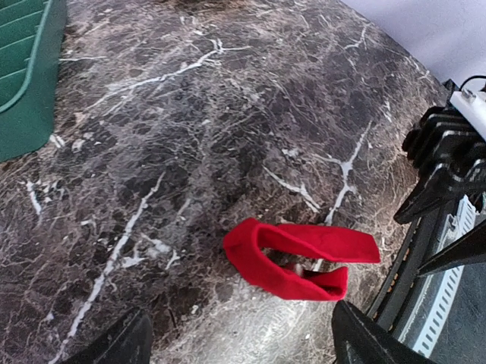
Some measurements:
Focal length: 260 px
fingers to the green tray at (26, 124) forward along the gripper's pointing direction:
119 mm
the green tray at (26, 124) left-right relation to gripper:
left
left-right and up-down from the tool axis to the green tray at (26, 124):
left 189 mm, up 60 mm
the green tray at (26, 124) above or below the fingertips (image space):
above
